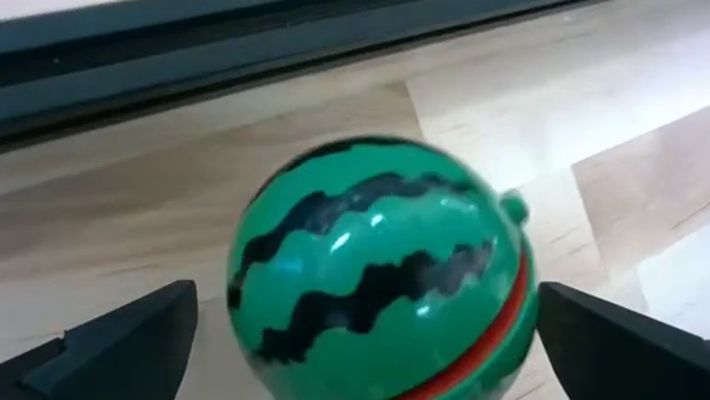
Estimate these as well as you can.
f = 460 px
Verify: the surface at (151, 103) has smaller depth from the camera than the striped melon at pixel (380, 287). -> No.
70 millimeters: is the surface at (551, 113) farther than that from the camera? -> Yes.
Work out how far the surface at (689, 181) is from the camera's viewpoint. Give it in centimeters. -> 19.2 centimeters.
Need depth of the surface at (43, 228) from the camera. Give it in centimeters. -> 10.1 centimeters.
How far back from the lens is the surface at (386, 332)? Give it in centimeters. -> 7.9 centimeters.
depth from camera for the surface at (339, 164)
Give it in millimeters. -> 88 millimeters.
